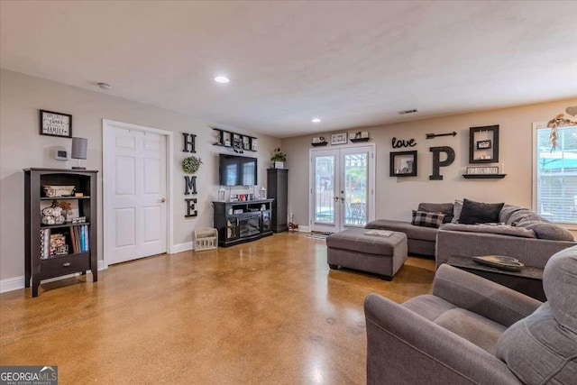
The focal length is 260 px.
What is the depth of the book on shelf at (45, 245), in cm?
289.1
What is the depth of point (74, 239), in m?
3.09
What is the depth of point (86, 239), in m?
3.16
